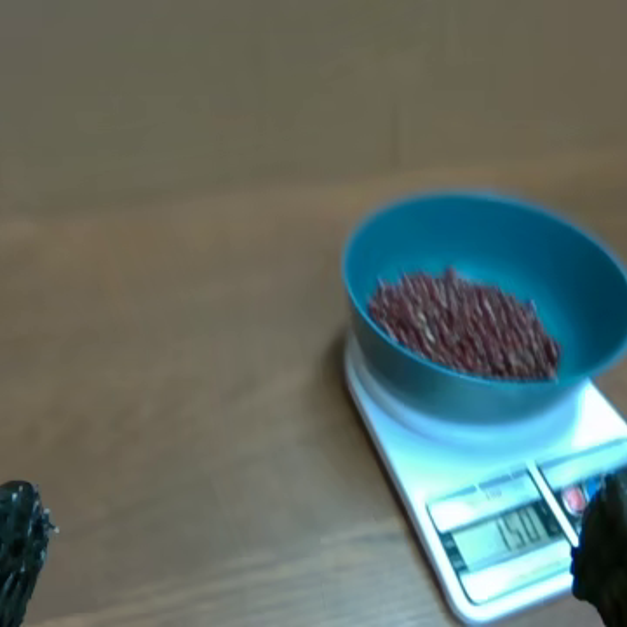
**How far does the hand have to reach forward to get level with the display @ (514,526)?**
0.154 metres

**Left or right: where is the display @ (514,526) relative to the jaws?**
Right

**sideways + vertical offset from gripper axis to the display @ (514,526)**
0.104 metres to the right, 0.165 metres down

